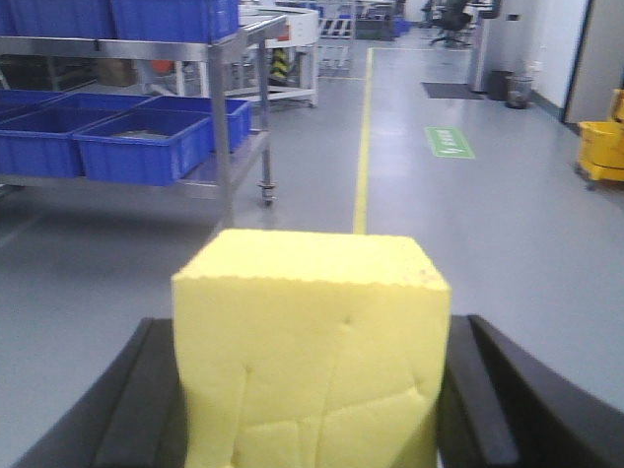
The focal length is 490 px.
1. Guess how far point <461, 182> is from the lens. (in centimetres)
About 281.9 centimetres from the camera.
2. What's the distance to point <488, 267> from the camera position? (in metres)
Roughly 2.009 metres from the viewpoint.
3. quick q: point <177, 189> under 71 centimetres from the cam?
No.
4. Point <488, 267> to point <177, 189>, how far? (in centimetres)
About 126.4 centimetres, straight-line.
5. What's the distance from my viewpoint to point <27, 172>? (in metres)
Point <27, 172> sits about 1.747 metres away.
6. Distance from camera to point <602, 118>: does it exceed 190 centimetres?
Yes.
